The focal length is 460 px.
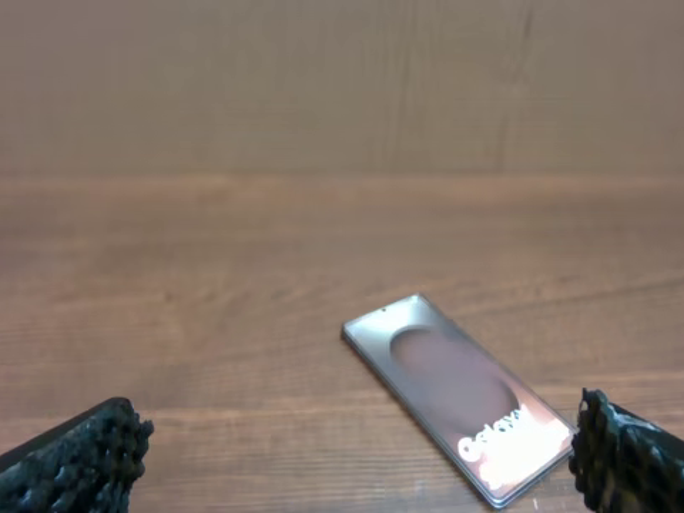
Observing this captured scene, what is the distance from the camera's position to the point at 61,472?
0.244ft

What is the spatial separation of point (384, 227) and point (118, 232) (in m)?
0.27

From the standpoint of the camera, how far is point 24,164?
1.904ft

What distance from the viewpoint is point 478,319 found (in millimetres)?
377

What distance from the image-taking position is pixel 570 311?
1.275 feet

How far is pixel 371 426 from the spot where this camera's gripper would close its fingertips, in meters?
0.21

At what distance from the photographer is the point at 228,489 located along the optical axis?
25.3 centimetres

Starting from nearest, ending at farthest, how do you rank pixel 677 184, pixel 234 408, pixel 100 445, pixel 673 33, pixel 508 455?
pixel 100 445 → pixel 508 455 → pixel 234 408 → pixel 673 33 → pixel 677 184

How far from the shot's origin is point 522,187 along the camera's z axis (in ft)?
1.98

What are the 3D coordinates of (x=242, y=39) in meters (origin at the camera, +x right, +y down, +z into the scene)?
(-0.112, -0.248, 0.532)

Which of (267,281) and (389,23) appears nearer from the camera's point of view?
(267,281)

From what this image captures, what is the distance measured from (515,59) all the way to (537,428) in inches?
18.55

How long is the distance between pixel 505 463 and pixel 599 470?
0.20 m

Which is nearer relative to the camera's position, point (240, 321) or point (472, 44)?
point (240, 321)

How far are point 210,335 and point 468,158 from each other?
0.44m

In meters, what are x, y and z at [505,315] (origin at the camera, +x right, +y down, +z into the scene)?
(0.137, 0.049, 0.381)

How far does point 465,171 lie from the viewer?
2.102 feet

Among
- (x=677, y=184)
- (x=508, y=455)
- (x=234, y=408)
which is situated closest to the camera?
(x=508, y=455)

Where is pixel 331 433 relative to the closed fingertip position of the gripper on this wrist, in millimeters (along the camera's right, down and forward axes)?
(-10, 75, 188)

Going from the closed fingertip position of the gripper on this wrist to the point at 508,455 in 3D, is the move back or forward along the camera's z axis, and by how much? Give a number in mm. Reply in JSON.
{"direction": "forward", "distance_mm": 168}

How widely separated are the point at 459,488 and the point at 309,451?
8.8cm

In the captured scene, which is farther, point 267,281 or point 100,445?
point 267,281

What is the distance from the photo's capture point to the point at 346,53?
55.1 cm

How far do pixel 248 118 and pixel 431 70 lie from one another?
0.768 ft

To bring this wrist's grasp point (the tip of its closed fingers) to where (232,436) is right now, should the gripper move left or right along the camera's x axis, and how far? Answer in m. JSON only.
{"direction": "left", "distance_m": 0.069}

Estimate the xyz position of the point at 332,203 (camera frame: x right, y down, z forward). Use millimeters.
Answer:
(-10, -63, 547)

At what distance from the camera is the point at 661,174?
0.66m
